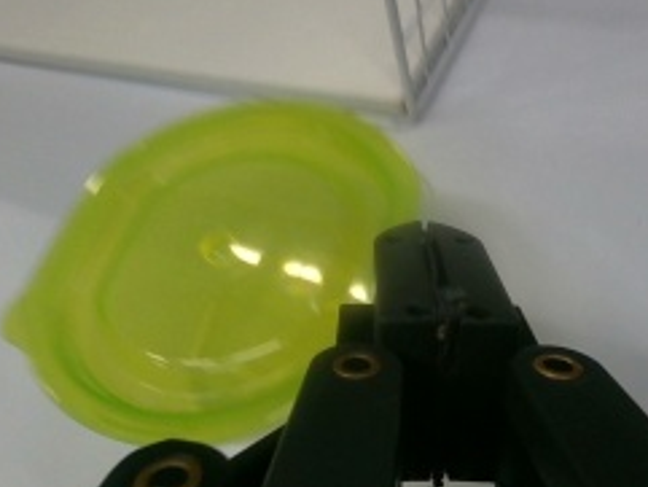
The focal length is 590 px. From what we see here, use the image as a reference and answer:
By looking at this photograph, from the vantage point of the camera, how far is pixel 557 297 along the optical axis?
0.617 feet

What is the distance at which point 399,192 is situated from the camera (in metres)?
0.15

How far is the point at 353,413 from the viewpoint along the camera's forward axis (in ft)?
0.21

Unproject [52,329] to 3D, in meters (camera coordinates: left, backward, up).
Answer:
(0.070, -0.156, -0.022)

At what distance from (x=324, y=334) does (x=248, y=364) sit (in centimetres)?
1.7

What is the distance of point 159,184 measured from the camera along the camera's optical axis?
17.9cm

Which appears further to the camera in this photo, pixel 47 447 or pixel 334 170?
pixel 47 447

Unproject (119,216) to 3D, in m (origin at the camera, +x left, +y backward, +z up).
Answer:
(0.059, -0.175, 0.008)

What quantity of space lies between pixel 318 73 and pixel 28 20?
209 millimetres

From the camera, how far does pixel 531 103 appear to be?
0.24 metres

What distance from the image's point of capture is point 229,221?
0.545ft

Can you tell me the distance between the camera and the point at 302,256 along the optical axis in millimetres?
152

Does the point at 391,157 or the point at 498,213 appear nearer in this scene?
the point at 391,157

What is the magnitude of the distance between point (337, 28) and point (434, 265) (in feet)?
0.71

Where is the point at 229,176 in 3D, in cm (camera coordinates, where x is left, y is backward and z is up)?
(2.7, -17.5, 2.0)

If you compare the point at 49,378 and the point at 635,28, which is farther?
the point at 635,28

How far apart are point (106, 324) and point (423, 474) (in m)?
0.10

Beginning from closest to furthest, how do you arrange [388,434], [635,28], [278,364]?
[388,434] → [278,364] → [635,28]

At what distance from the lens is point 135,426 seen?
0.12 m

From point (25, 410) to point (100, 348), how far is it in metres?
0.09

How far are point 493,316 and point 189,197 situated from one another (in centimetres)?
11.9

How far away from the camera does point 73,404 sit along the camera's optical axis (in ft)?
0.47

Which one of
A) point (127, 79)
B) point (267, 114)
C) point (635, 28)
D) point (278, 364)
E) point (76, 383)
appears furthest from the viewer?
point (127, 79)
